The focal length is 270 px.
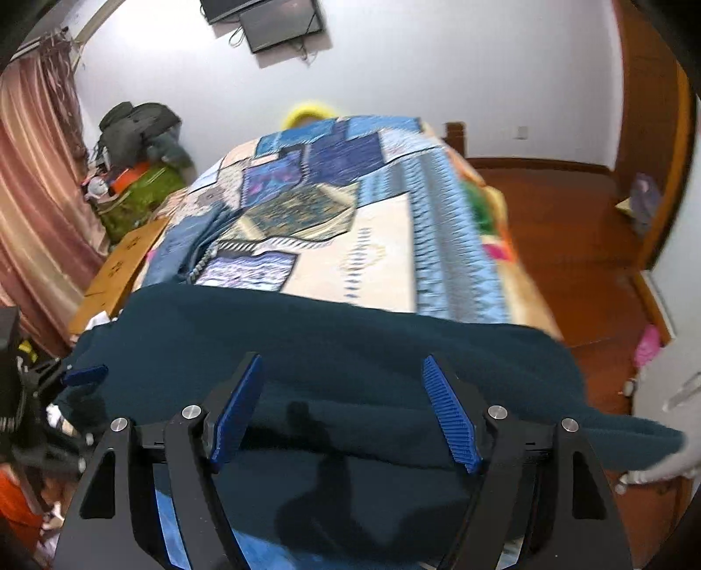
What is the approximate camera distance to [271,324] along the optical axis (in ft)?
0.778

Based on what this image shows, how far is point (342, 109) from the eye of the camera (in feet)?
4.140

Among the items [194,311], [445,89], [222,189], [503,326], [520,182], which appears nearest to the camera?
[503,326]

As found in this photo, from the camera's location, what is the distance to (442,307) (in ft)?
0.747

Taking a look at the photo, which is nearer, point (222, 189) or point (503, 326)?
point (503, 326)

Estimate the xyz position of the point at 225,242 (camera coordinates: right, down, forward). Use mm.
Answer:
(-204, -84, 437)

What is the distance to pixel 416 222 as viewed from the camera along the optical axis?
354mm

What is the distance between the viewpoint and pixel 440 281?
247mm

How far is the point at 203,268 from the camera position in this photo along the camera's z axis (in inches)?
16.11

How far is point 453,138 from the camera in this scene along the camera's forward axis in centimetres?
77.7

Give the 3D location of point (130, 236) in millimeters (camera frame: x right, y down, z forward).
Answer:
(-870, -221, 844)

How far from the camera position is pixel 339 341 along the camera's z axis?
21.0cm

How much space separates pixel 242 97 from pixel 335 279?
152.7cm

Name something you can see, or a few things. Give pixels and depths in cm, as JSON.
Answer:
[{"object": "patchwork bedspread", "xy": [394, 244], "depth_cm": 32.2}, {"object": "patchwork quilt", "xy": [352, 211], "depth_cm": 44.3}]

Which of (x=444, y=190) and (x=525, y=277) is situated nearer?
(x=525, y=277)

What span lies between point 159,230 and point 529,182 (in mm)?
1863

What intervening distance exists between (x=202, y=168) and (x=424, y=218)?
1793mm

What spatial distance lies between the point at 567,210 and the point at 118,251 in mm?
2116
